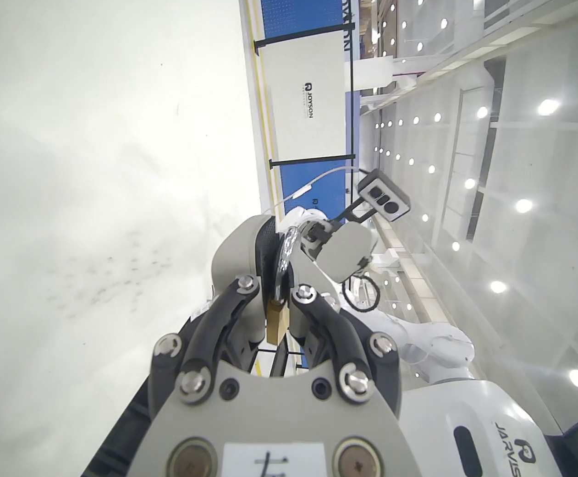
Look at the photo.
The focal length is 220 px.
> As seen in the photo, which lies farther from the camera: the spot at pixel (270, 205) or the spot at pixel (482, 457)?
The spot at pixel (270, 205)
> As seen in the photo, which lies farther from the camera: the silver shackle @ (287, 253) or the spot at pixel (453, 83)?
The spot at pixel (453, 83)
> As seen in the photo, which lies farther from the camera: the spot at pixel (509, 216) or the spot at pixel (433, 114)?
The spot at pixel (433, 114)
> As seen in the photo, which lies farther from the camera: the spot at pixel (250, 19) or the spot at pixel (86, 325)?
The spot at pixel (250, 19)
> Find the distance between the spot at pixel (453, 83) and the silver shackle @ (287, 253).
6.64m
